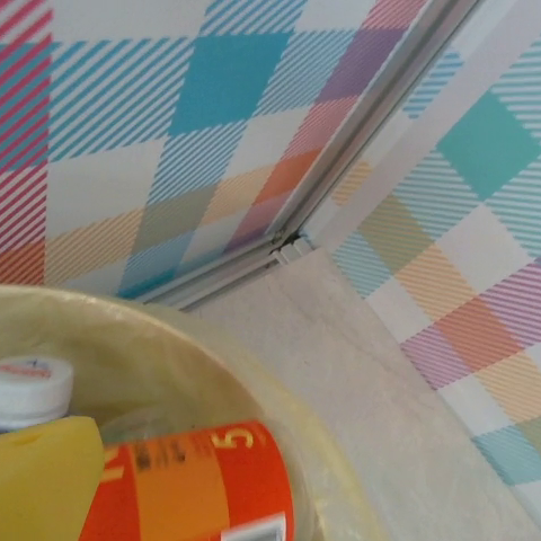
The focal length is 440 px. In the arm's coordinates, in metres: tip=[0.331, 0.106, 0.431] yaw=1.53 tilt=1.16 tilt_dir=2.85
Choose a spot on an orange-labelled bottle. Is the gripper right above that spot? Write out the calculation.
Orange-labelled bottle: at (192, 486)
Spot straight below the gripper: (206, 496)
Error right in the picture: about -0.005 m
Error up in the picture: about 0.004 m
Picture right, in the arm's axes = (cos(yaw), sin(yaw)) = (cos(1.53), sin(1.53)) = (0.041, 0.999)
Picture up, in the arm's axes = (-sin(yaw), cos(yaw)) = (-0.999, 0.041)
Move = error right * picture right + error up * picture up = -0.005 * (0.041, 0.999) + 0.004 * (-0.999, 0.041) = (-0.004, -0.005) m
Target = tip + move = (0.331, 0.106) + (-0.004, -0.005) = (0.327, 0.101) m
Length of the move = sqrt((-0.004)^2 + (-0.005)^2) = 0.006 m
Lined up (within 0.02 m)? 0.006 < 0.02, so yes
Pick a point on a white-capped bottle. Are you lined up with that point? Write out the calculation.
White-capped bottle: at (21, 389)
Spot straight below the gripper: (206, 496)
Error right in the picture: about -0.066 m
Error up in the picture: about 0.036 m
Picture right, in the arm's axes = (cos(yaw), sin(yaw)) = (cos(1.53), sin(1.53)) = (0.041, 0.999)
Picture up, in the arm's axes = (-sin(yaw), cos(yaw)) = (-0.999, 0.041)
Move = error right * picture right + error up * picture up = -0.066 * (0.041, 0.999) + 0.036 * (-0.999, 0.041) = (-0.039, -0.064) m
Target = tip + move = (0.331, 0.106) + (-0.039, -0.064) = (0.292, 0.042) m
Length of the move = sqrt((-0.039)^2 + (-0.064)^2) = 0.075 m
Lined up (within 0.02 m)? 0.075 >= 0.02, so no
